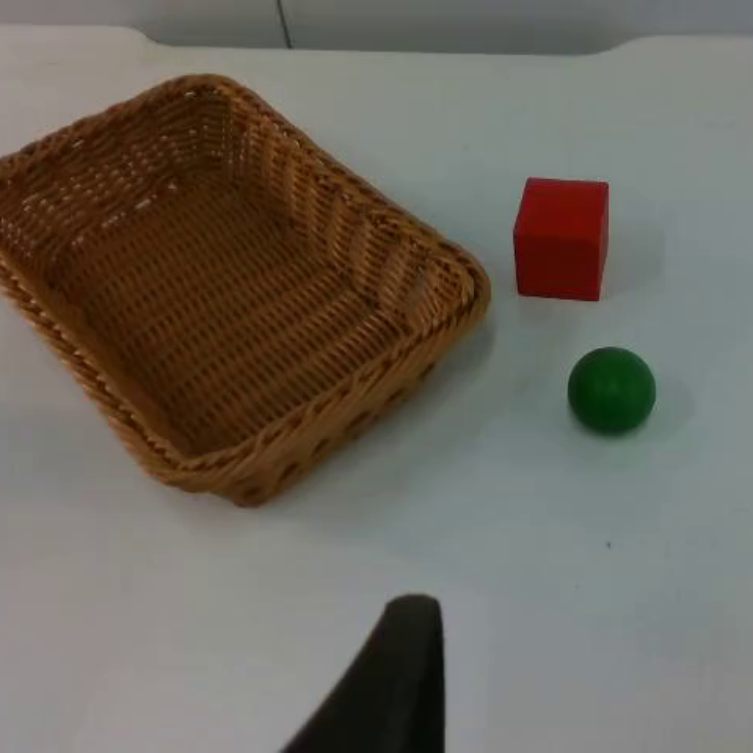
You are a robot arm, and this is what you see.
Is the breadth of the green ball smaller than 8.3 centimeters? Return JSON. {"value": true}
